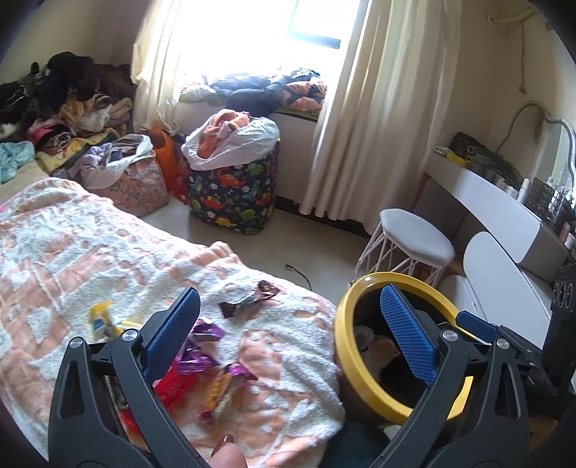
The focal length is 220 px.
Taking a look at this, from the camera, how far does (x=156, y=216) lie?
1191mm

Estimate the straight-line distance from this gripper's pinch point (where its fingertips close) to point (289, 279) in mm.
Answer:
929

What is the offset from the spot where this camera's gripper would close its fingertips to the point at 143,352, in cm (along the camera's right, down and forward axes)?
(-5.2, 1.0, -7.2)

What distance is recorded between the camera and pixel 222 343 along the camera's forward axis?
0.216 m

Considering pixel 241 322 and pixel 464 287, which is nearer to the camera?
pixel 241 322

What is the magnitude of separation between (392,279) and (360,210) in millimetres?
1058

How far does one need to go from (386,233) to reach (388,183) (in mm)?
552

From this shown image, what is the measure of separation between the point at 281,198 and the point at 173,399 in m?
1.401

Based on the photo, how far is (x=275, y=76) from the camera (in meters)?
1.257

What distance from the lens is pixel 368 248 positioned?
0.896 metres

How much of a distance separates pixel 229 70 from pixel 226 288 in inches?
69.35

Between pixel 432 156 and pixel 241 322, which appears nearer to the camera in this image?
pixel 241 322

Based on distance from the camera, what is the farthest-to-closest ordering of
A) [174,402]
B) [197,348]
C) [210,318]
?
[210,318] → [197,348] → [174,402]

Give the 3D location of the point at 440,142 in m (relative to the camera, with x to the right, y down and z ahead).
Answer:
(0.924, -0.525, 1.036)

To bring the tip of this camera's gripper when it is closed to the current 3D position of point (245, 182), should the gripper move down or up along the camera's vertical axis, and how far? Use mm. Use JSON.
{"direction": "up", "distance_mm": 261}

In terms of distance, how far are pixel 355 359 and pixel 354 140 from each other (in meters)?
1.115

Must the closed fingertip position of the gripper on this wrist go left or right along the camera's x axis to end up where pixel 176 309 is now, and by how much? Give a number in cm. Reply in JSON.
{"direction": "left", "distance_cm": 5.0}

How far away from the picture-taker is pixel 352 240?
4.701 ft

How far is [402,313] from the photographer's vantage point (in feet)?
0.287

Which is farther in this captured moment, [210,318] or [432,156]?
[432,156]

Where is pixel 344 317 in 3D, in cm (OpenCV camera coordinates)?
(7.0, 10.7, 24.9)

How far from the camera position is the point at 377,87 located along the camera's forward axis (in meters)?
0.921

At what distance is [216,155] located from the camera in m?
0.950

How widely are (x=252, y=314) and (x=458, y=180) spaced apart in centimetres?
102.3

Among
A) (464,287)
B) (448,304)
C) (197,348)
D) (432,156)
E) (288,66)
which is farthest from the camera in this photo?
(288,66)

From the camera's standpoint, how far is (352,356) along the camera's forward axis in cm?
20.2

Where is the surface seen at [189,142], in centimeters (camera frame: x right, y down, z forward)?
(-49.0, -43.5, 97.8)
